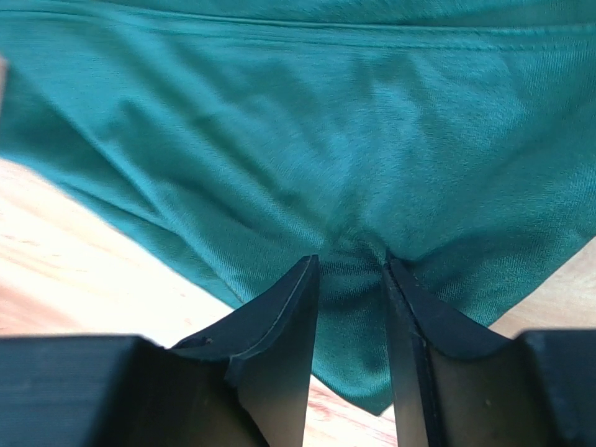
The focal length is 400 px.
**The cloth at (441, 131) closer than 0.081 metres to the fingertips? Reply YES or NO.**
YES

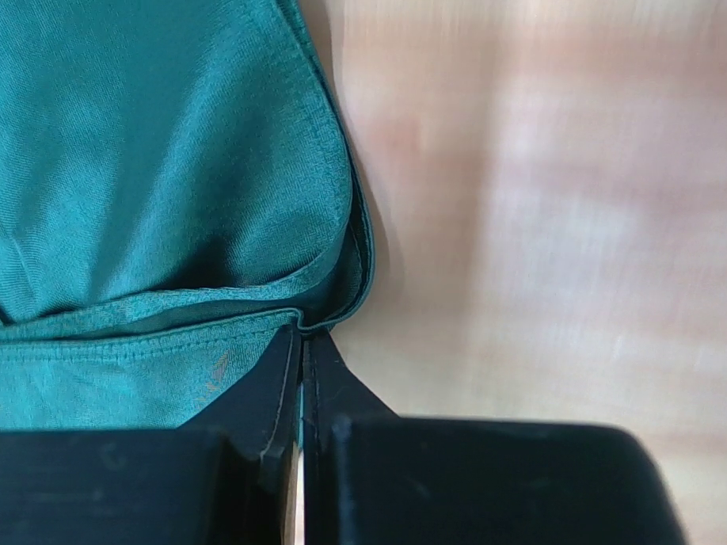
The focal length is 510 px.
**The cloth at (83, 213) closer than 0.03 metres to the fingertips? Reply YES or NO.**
NO

